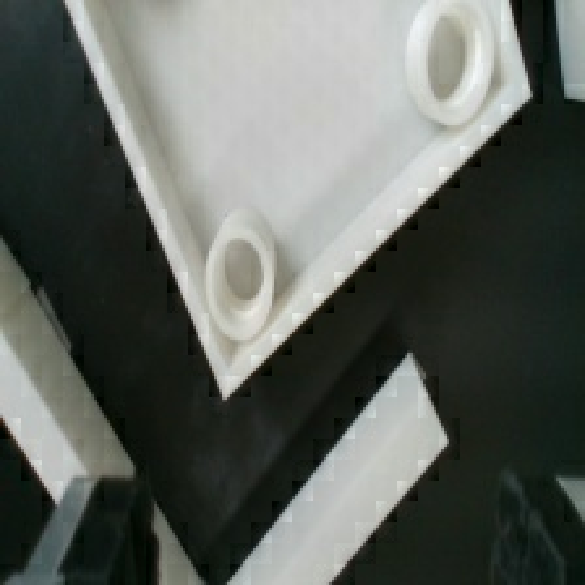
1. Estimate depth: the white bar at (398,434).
8.5 inches
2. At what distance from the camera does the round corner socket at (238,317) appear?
8.0 inches
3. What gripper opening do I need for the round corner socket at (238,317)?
1.3 inches
